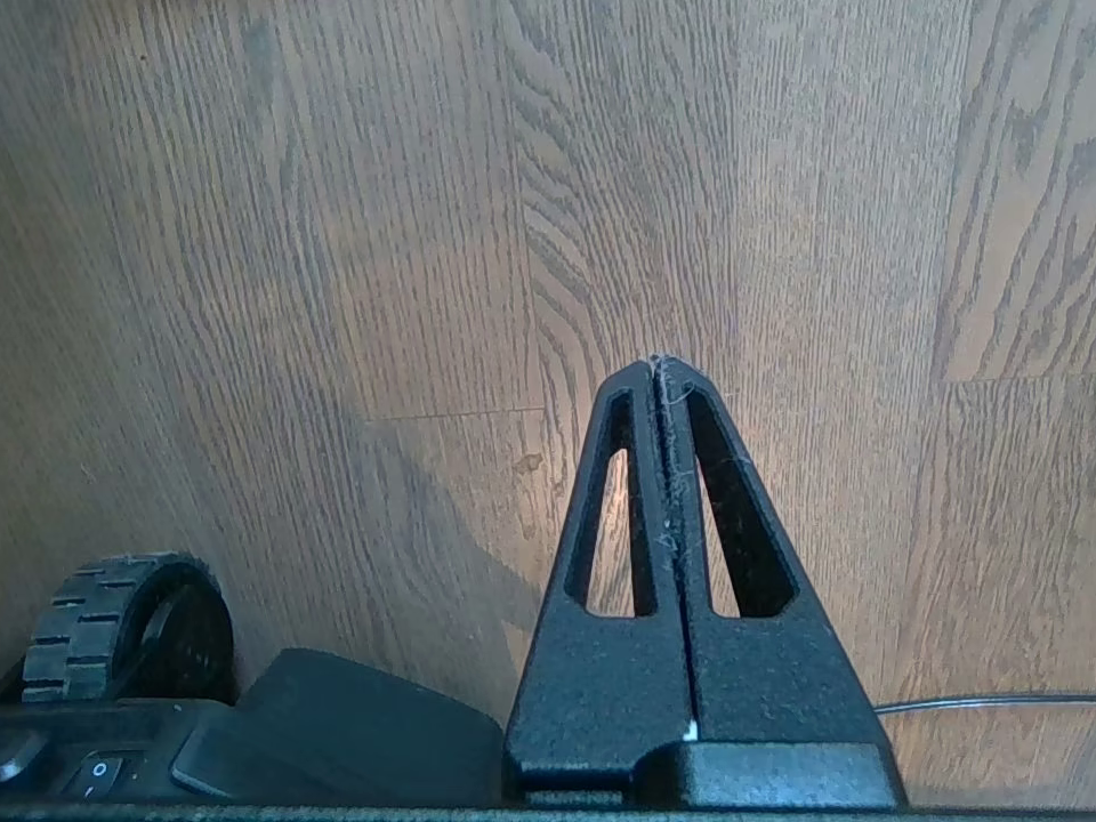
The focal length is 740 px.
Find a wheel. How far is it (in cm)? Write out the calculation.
Pixel: (133, 629)
Edges: (36, 628), (230, 626)
Apparent span = √((230 - 36)² + (628 - 626)²) = 194 px
Physical span ≈ 12.0 cm
Depth = focal length × physical span / apparent span = 740 × 12.0 / 194 = 45.8 cm
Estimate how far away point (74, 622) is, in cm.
43.3
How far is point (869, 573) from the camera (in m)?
0.520
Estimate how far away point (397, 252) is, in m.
0.442
